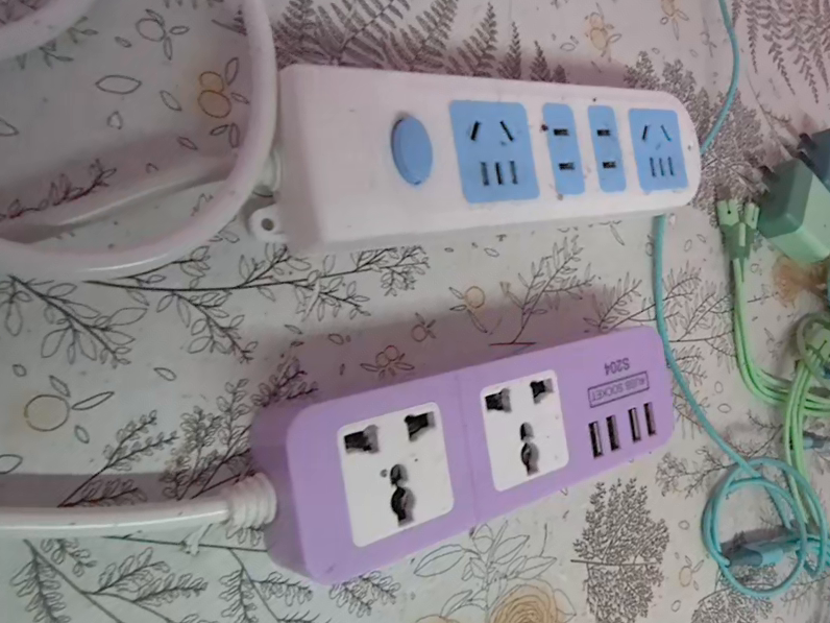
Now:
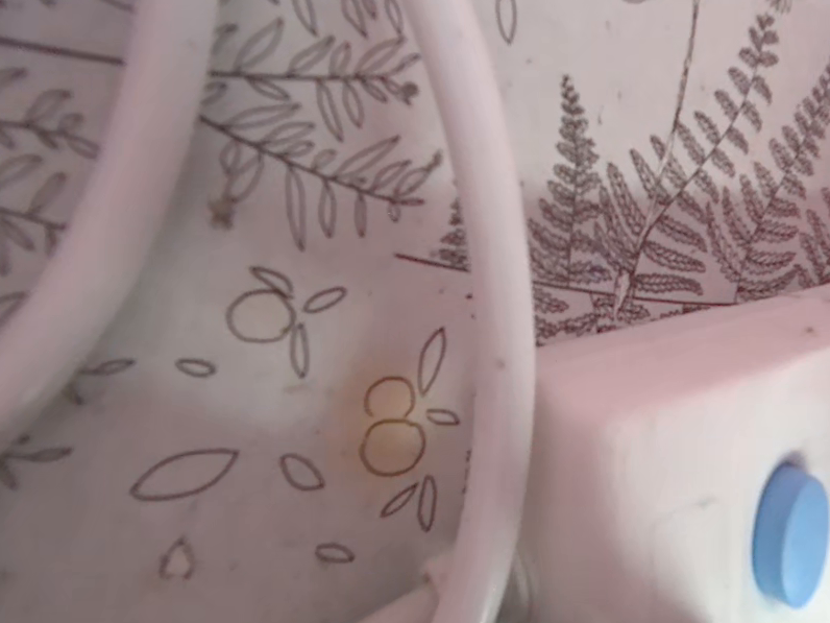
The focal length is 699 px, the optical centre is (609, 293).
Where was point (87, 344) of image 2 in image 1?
[81, 12]
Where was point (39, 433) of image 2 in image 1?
[59, 48]
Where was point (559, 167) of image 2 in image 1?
[291, 2]
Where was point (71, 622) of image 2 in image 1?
[70, 129]
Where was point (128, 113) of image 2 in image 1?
out of view
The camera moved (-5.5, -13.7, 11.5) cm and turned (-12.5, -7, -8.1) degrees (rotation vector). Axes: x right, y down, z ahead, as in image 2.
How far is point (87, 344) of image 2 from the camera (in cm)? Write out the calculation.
In image 1: (81, 12)
Lens distortion: small, but non-square pixels can throw off triangulation
Depth: about 7.1 cm
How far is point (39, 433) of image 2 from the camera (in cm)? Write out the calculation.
In image 1: (59, 48)
Lens distortion: small, but non-square pixels can throw off triangulation
Depth: about 7.3 cm
